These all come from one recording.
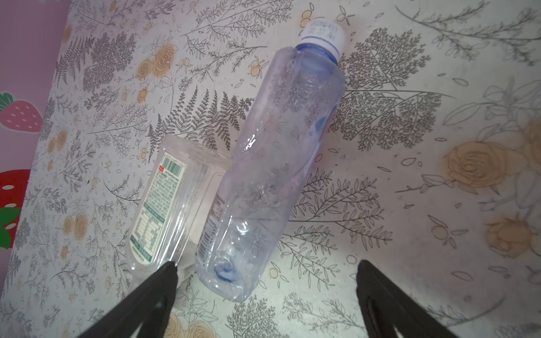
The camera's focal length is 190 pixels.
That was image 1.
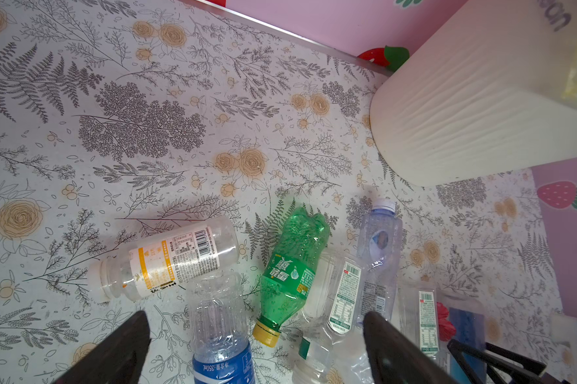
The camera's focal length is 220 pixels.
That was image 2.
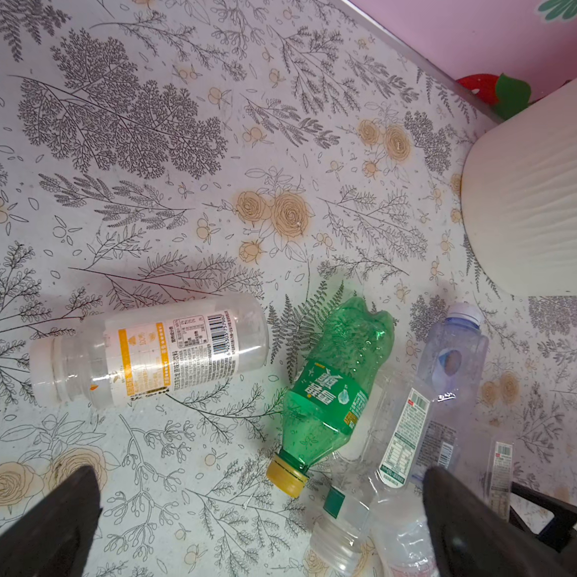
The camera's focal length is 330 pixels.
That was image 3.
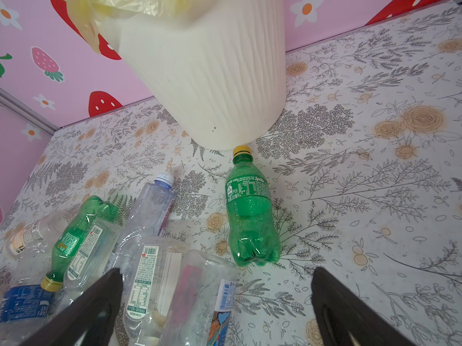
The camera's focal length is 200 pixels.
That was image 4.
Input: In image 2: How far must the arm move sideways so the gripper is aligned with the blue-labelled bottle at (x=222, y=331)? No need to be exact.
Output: 3 cm left, more or less.
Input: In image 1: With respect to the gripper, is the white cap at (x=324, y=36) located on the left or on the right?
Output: Hmm, right.
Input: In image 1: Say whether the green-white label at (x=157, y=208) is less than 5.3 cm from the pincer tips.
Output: no
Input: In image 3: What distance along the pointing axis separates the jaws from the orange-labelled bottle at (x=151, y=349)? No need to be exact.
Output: Around 11 cm to go.
